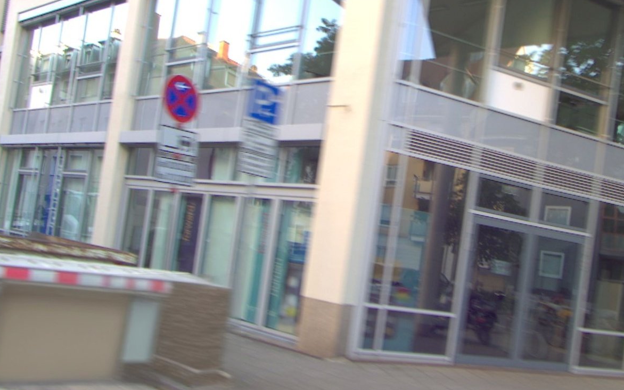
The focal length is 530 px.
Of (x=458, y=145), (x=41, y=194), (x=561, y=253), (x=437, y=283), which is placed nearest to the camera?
(x=458, y=145)

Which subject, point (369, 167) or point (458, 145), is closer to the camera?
point (369, 167)

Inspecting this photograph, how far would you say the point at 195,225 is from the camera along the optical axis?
10371mm

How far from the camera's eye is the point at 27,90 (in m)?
16.5

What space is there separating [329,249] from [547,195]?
192 inches

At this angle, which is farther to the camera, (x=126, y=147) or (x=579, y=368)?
(x=126, y=147)

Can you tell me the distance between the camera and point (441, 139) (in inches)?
317

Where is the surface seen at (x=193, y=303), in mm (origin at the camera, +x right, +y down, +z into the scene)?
(-1251, 1116, 5677)

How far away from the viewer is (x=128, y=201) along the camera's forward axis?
11755mm

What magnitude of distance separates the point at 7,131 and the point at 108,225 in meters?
6.01

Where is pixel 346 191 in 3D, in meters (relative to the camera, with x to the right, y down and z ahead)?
(0.50, -0.04, 7.57)

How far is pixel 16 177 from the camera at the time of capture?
15.3 metres

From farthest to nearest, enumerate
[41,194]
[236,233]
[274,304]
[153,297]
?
[41,194] > [236,233] > [274,304] > [153,297]

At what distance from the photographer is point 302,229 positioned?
330 inches

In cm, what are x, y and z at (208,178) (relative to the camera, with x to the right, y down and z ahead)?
(-188, -27, 1002)

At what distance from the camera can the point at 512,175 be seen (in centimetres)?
833

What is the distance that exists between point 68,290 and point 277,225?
4.01m

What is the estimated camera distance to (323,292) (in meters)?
7.52

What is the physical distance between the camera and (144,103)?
1181cm

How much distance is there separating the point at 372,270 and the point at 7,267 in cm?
456

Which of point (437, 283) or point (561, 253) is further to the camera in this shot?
point (561, 253)

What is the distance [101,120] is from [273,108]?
26.8 ft

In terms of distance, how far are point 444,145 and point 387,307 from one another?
8.35 ft
